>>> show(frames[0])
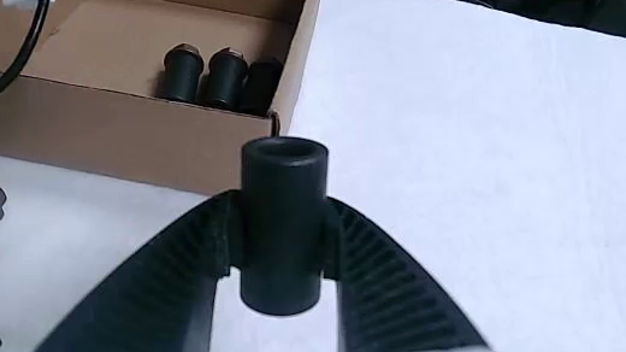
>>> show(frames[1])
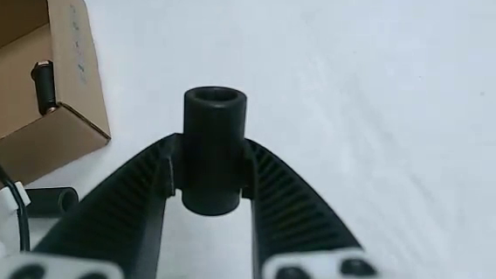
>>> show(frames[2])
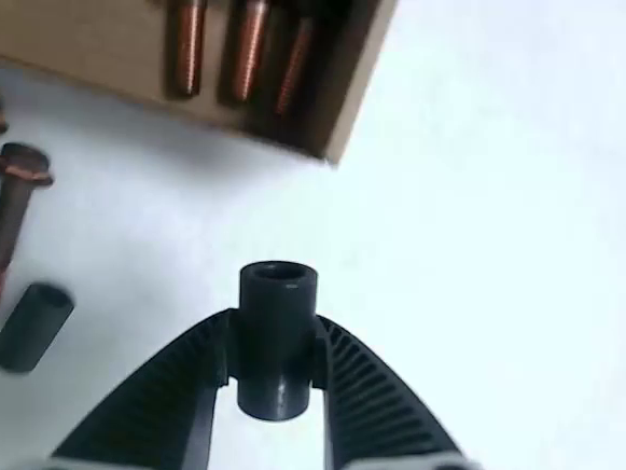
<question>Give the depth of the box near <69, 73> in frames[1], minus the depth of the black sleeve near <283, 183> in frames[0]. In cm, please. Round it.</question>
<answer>14 cm</answer>
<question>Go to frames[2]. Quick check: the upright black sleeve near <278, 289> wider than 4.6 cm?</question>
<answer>No</answer>
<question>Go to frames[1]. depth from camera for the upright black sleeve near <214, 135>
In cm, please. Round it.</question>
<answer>12 cm</answer>
